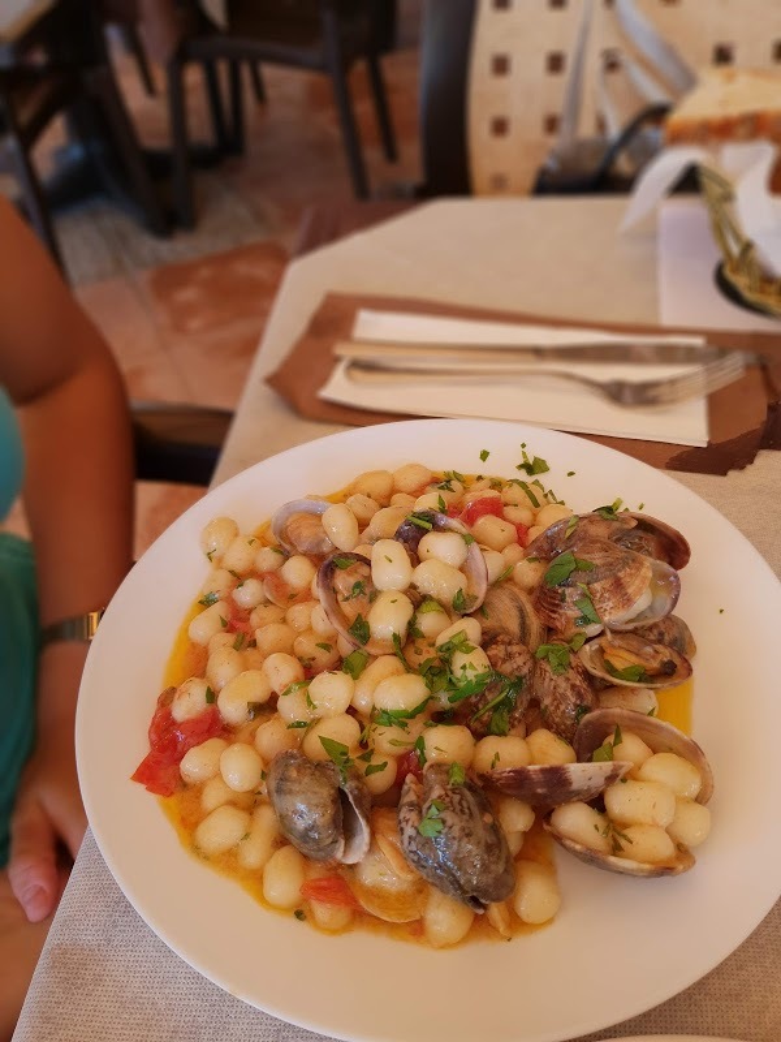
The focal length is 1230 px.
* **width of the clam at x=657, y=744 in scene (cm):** 6
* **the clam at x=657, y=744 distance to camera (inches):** 18
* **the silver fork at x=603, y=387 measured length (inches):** 7
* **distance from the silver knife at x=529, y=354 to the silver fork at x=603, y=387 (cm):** 5
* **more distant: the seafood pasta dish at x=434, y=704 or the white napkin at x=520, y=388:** white napkin
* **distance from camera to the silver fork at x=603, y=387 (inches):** 24
